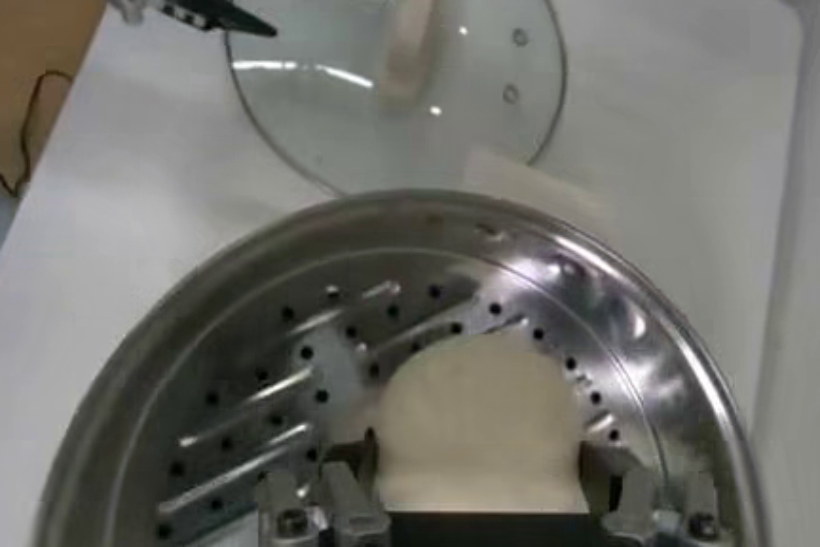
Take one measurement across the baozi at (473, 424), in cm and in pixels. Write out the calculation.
Physical span ≈ 7.6 cm
Edge pixels: (377, 431), (581, 418)
Apparent span = √((581 − 377)² + (431 − 418)²) = 204 px
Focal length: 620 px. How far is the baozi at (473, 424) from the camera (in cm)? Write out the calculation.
Depth = focal length × physical span / apparent span = 620 × 7.6 / 204 = 23.1 cm
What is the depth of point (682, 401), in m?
0.288
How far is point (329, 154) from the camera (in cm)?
48.6
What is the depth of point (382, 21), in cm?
51.7
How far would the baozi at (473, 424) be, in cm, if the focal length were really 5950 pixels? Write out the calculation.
Depth = focal length × physical span / apparent span = 5950 × 7.6 / 204 = 221.7 cm
